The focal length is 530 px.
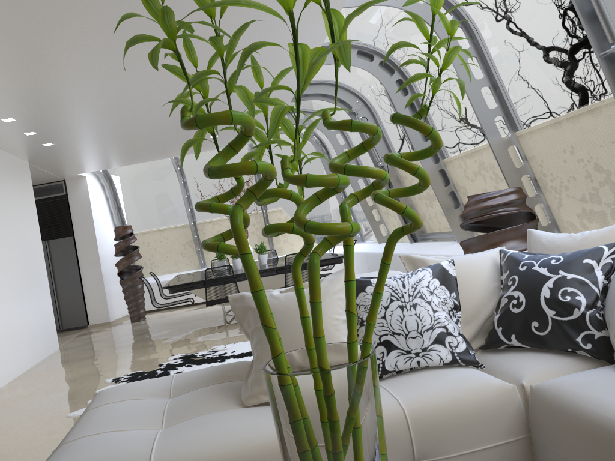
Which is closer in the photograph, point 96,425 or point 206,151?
point 96,425

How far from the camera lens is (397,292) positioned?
2.42m

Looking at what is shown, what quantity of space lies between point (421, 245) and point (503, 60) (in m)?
3.26

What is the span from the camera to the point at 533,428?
1991mm

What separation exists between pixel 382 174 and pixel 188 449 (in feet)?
4.52

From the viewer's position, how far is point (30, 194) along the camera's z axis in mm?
8042

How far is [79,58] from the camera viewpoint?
14.6 ft

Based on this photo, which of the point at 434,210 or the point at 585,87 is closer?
the point at 585,87

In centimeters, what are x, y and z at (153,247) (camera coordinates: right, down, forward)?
(-332, 36, 1148)

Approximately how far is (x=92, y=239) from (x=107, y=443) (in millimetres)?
8934

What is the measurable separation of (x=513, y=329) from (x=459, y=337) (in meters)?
0.24

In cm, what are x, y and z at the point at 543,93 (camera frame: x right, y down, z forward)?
(194, -112, 437)

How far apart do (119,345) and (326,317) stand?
236 inches

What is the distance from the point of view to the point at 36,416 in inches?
175

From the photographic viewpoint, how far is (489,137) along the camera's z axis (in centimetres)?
485

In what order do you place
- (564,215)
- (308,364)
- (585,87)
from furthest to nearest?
(564,215), (585,87), (308,364)

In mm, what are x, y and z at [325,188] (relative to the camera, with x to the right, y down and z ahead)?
(28, -67, 843)

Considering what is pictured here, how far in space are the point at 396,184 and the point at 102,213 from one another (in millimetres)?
6148

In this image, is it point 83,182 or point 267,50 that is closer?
point 267,50

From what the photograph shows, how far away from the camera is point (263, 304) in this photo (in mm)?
881

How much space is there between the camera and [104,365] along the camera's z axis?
622cm

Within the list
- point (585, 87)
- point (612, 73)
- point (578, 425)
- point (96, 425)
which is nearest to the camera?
point (578, 425)

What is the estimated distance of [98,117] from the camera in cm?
636
